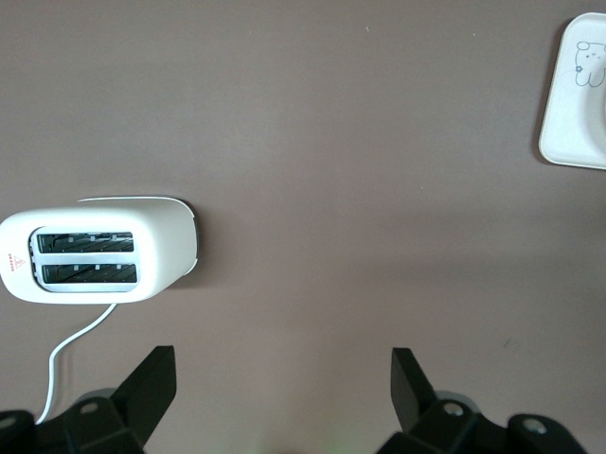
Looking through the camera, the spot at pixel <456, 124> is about 580 mm away.
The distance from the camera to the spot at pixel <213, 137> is 595 mm.
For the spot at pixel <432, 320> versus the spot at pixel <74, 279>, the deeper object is the spot at pixel <432, 320>.
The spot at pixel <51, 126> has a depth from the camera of 600 mm.
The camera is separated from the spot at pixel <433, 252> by 616 mm.
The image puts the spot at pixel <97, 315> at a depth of 654 mm.
